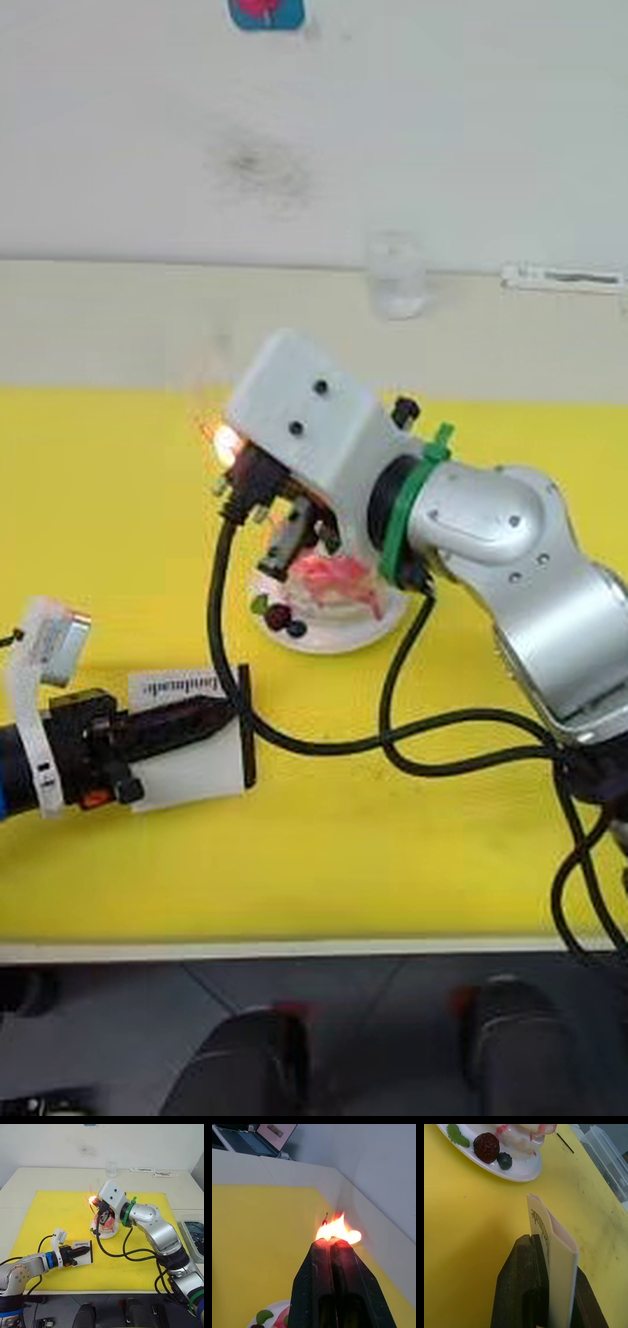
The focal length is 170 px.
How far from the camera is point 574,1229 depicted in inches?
7.86

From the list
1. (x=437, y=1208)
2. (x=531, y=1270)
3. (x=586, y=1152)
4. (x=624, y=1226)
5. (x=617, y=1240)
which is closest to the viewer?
(x=531, y=1270)

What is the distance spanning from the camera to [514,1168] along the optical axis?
0.481 ft

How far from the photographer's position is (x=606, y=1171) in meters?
0.410

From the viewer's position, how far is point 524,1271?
0.063 metres

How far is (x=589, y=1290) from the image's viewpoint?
6.1 centimetres

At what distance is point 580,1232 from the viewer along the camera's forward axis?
0.207 meters

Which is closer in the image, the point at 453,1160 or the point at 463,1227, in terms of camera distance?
the point at 463,1227

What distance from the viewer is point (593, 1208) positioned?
0.899 feet

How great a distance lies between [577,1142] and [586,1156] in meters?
0.042

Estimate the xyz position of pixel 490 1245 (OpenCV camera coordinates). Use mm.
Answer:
(-24, 13, 110)

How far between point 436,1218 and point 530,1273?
6.7cm

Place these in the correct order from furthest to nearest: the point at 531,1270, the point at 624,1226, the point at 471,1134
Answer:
the point at 624,1226
the point at 471,1134
the point at 531,1270

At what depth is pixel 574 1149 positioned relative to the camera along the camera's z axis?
36.6 centimetres

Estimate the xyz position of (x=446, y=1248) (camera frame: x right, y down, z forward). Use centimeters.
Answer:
(-4.4, 1.3, 9.2)

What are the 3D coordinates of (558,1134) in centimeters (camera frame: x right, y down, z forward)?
(6.4, -17.8, 33.0)

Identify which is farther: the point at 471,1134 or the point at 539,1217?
the point at 471,1134

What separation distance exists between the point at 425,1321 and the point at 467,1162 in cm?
11.1

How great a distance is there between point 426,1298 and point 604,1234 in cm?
24.6

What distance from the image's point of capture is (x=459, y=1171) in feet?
0.406

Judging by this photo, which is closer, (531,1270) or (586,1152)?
(531,1270)

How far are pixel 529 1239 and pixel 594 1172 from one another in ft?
1.201

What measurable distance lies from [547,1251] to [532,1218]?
0.103 feet
